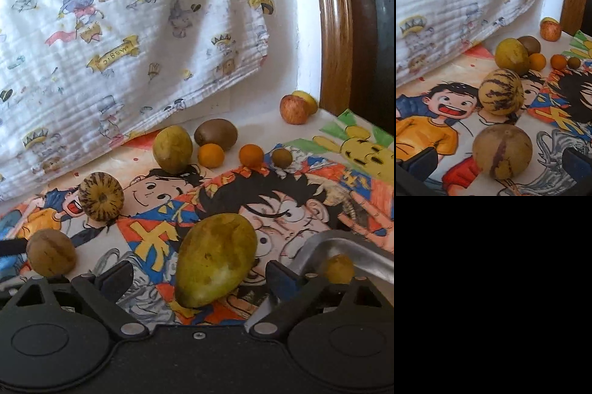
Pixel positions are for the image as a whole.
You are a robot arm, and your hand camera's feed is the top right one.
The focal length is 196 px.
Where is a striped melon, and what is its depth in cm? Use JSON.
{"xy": [501, 91], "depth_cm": 19.5}
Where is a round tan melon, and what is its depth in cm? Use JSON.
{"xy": [502, 150], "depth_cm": 13.5}
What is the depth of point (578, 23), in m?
0.567
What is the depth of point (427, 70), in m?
0.227
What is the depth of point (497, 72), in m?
0.204
